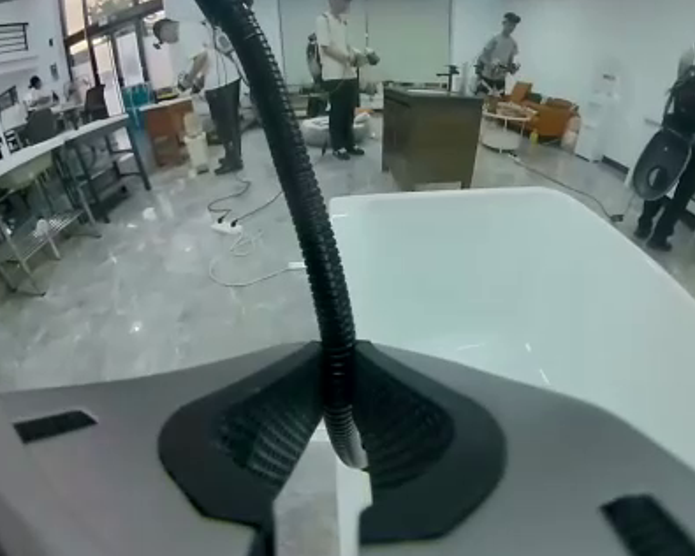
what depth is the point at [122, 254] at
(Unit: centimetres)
144.4 centimetres
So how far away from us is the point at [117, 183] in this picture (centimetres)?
192.3 centimetres
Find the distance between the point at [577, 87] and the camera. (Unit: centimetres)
244.8 centimetres
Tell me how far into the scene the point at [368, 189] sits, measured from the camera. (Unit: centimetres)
200.6 centimetres
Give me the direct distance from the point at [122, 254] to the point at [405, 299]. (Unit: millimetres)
1774 millimetres
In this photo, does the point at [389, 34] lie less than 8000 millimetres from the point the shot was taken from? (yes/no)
yes
